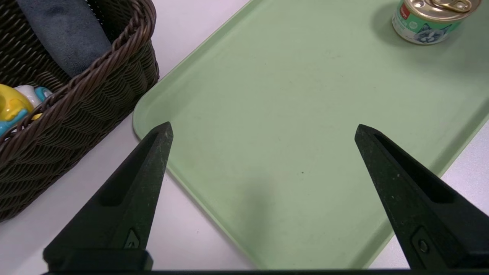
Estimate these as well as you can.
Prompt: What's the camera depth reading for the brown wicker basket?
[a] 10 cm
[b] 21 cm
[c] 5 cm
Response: b

